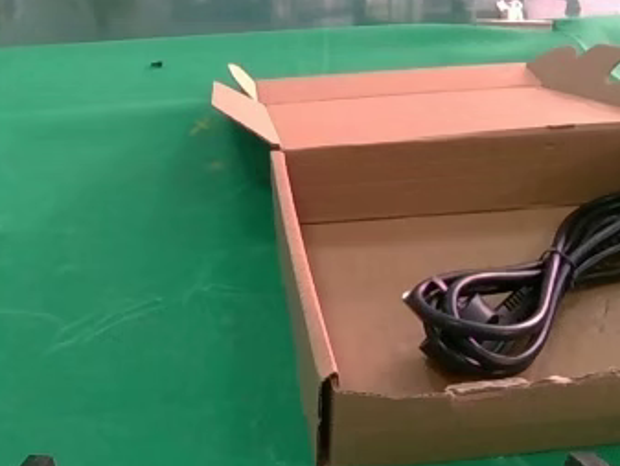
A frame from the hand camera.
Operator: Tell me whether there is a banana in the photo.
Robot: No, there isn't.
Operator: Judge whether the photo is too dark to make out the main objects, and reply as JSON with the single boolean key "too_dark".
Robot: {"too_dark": false}
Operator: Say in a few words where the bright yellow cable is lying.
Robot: The cable is black, in the box.
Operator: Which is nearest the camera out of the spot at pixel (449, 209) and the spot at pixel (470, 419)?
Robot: spot at pixel (470, 419)
